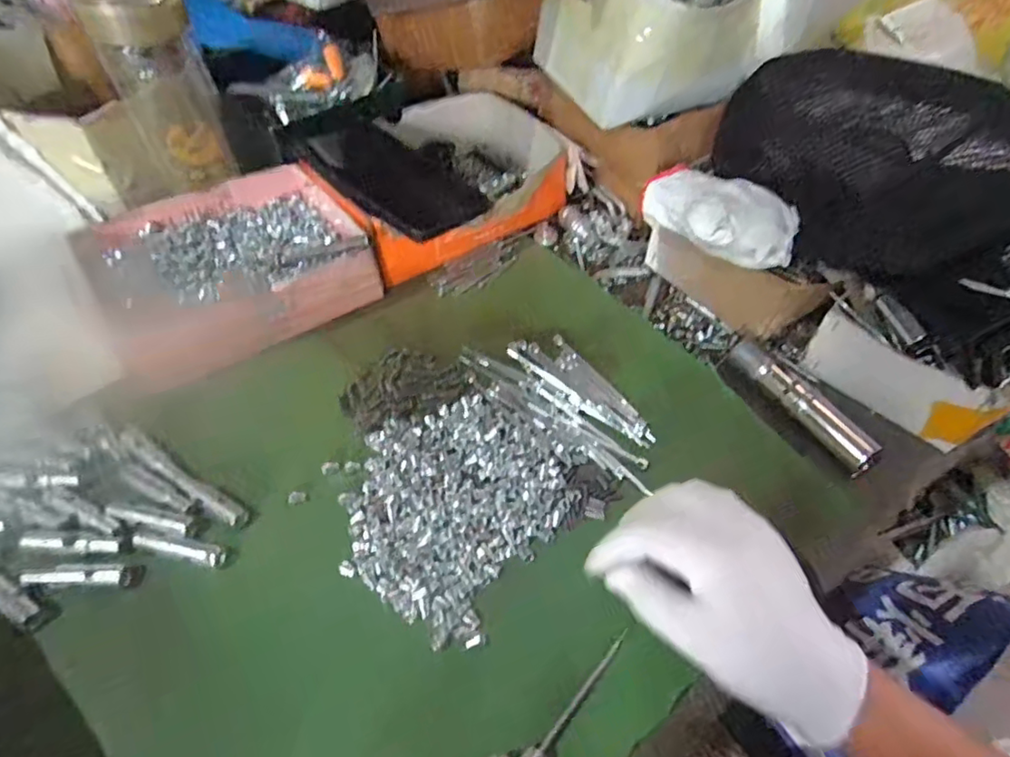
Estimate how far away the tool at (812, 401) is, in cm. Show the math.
Opposite edges: (738, 340), (872, 465)
Actual size across the line of sight ≈ 13.1 cm
Size in the image = √((872 − 738)² + (465 − 340)²) = 183 px
Focal length ≈ 600 px
Distance from the camera = focal length × actual size ÷ size in the image = 600 × 13.1 ÷ 183 = 43.0 cm
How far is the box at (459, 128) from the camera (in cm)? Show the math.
Opposite edges: (358, 224), (562, 136)
Actual size across the line of sight ≈ 19.6 cm
Size in the image = √((562 − 358)² + (224 − 136)²) = 222 px
Distance from the camera = focal length × actual size ÷ size in the image = 600 × 19.6 ÷ 222 = 53.0 cm
